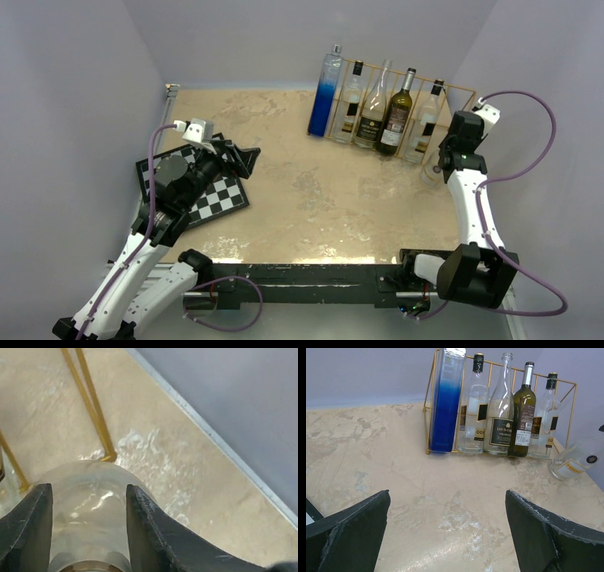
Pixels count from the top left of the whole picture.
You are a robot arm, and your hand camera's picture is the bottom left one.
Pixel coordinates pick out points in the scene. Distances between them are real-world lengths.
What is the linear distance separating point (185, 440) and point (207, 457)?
2.7cm

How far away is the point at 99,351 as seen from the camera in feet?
1.222

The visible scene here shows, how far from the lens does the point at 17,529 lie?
0.091 metres

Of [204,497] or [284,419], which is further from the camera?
[204,497]

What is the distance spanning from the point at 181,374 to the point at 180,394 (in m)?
0.028

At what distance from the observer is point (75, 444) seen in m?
0.350

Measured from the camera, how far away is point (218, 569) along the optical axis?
0.074 meters

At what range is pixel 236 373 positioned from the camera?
0.985 feet

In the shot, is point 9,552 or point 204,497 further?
point 204,497

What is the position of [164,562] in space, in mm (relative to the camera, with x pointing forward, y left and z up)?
(82, -3, -23)

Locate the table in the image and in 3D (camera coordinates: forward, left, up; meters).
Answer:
(184, 486), at (0.361, -0.033, -0.025)

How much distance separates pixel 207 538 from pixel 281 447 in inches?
4.19

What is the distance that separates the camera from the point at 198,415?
0.383 meters

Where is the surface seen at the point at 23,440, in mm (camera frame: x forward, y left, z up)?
(344, 125, 19)

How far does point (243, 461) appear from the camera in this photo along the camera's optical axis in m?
0.381

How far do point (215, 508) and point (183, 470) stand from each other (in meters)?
0.047

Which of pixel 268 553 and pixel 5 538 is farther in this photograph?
pixel 268 553

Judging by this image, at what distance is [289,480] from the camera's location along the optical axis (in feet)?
1.153
